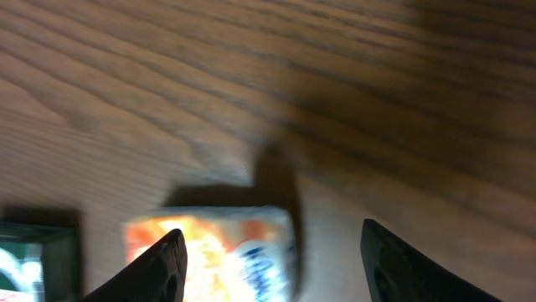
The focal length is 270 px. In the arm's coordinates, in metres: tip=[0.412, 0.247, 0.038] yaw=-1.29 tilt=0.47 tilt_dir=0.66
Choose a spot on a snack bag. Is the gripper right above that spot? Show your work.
Snack bag: pixel (239, 238)
Spot straight below the gripper: (277, 226)
Offset right in the image ≈ -0.017 m
Offset up in the image ≈ -0.005 m
Image right, in the arm's axes = (cos(yaw), sin(yaw)) = (cos(-1.29), sin(-1.29)) = (0.277, -0.961)
Image up, in the arm's axes = (-sin(yaw), cos(yaw)) = (0.961, 0.277)
Move = offset right · image right + offset up · image up = -0.017 · (0.277, -0.961) + (-0.005) · (0.961, 0.277) = (-0.010, 0.015) m
Target = tip + move = (0.412, 0.247) + (-0.010, 0.015) = (0.402, 0.262) m
Distance to move = √((-0.010)² + 0.015²) = 0.018 m
Lined up (within 0.02 m)? 0.018 < 0.02, so yes
